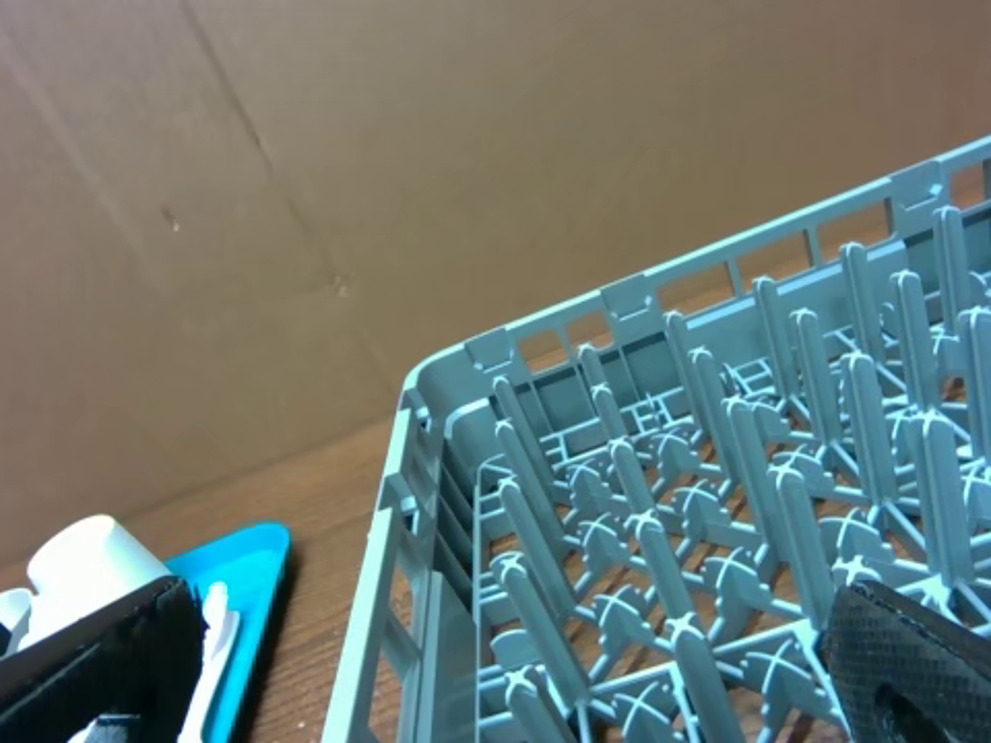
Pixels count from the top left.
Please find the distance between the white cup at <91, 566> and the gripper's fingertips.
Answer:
0.448 m
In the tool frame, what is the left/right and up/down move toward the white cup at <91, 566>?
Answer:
left: 0.278 m, then down: 0.227 m
